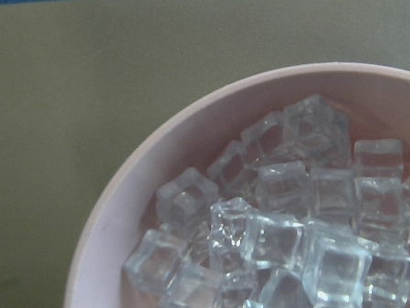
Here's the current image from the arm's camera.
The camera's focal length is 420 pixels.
the spot at (180,83) distance from lens (cm) = 25.4
the ice at (293,242) distance from lens (cm) = 19.0
the spot at (80,170) distance from lens (cm) = 25.6
the spot at (14,204) distance from lens (cm) = 25.8
the spot at (250,113) distance from lens (cm) = 18.5
the spot at (118,201) distance from lens (cm) = 16.3
